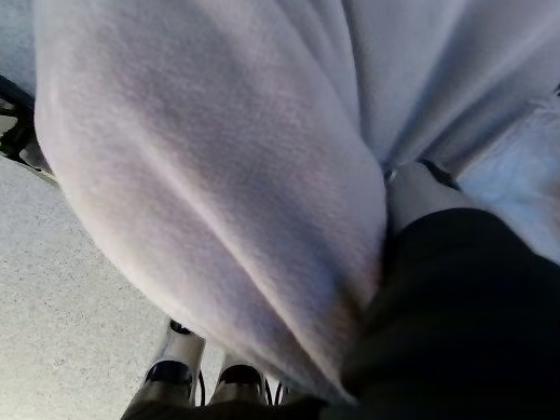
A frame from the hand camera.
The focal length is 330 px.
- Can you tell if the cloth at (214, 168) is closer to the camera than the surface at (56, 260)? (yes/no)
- yes
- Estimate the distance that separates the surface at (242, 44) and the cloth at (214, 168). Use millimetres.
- They're about 24 millimetres apart.
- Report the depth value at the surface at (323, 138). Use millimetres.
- Close to 66 millimetres.
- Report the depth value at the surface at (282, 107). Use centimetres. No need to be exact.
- About 6 centimetres from the camera.
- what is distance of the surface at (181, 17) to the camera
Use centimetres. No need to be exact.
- The depth is 6 centimetres.
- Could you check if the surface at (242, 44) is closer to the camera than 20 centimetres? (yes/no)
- yes
